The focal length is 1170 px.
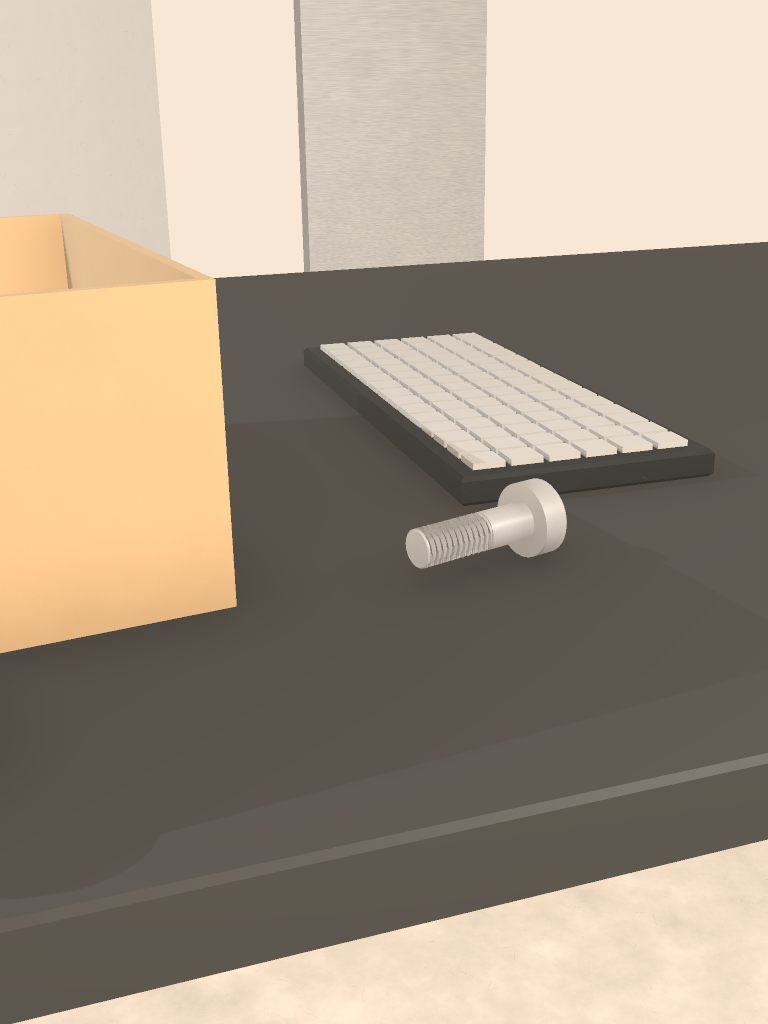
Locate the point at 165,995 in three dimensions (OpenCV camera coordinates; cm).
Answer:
(-22.3, 49.3, 118.9)

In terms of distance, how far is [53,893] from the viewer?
0.278 m

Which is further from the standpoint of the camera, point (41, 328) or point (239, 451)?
point (239, 451)

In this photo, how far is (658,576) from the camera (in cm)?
45.1

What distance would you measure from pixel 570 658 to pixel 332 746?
93 millimetres

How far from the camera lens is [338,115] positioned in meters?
2.046

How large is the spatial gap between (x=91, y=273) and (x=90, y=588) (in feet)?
0.686

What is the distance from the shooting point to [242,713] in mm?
357

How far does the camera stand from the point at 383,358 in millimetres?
746

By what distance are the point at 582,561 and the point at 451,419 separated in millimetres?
165

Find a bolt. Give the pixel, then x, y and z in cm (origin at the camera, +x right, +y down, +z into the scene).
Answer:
[510, 523], at (4.9, 0.4, 45.5)

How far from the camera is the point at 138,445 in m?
0.397

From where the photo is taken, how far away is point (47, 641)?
0.404m

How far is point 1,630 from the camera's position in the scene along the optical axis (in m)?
0.396

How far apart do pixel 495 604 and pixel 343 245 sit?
177.5cm

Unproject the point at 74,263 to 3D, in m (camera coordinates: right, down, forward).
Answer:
(-0.157, -0.126, 0.592)

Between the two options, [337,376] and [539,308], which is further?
[539,308]

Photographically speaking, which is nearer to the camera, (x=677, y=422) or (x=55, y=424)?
(x=55, y=424)
